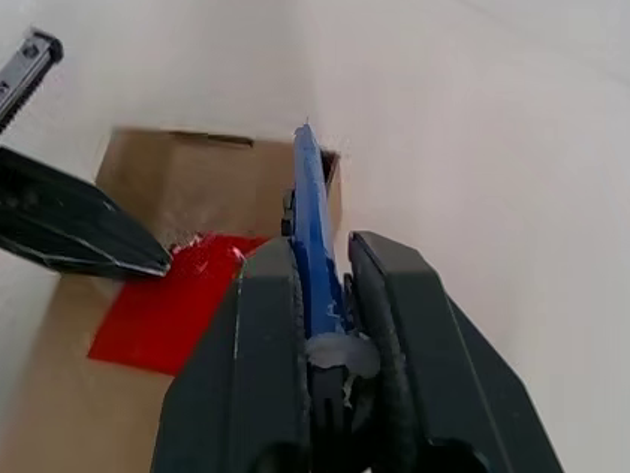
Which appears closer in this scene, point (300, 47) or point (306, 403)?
point (306, 403)

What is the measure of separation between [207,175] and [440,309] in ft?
0.540

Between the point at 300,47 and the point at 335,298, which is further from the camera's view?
the point at 300,47

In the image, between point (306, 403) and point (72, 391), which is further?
point (72, 391)

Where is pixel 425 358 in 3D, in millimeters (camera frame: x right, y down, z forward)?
(12, 13, 65)

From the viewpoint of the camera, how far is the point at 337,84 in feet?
0.982

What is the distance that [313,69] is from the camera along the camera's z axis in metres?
0.306

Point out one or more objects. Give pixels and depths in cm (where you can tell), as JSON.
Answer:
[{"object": "box", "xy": [96, 416]}, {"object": "cutter", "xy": [312, 240], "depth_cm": 9.0}]

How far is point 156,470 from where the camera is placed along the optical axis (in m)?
0.056

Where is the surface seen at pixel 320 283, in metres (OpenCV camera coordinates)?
(0.001, 0.006, 0.081)

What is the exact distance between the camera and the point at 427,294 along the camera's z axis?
75 millimetres

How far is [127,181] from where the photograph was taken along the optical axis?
0.227m

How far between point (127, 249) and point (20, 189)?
4.3 centimetres

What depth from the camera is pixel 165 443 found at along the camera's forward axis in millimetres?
58

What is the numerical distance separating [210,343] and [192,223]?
152 millimetres

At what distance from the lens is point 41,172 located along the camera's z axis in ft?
0.659

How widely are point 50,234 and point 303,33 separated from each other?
0.609ft

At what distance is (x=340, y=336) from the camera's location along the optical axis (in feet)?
0.238
